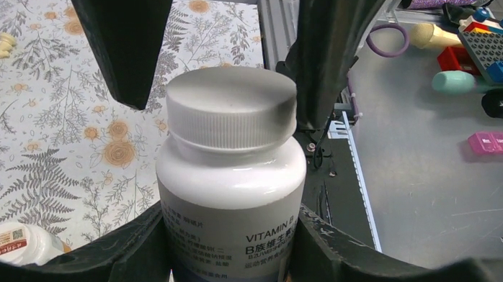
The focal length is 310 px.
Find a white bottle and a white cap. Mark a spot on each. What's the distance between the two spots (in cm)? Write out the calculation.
White bottle: pixel (232, 158), depth: about 8.3 cm
White cap: pixel (232, 103), depth: about 8.0 cm
Offset across the image: about 1.4 cm
Depth offset = 8.3 - 8.0 = 0.3 cm
Distance = sqrt(offset across the image^2 + depth offset^2) = sqrt(1.4^2 + 0.3^2) = 1.4 cm
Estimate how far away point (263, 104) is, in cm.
7.9
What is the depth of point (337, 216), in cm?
45.4
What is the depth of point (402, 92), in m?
0.59
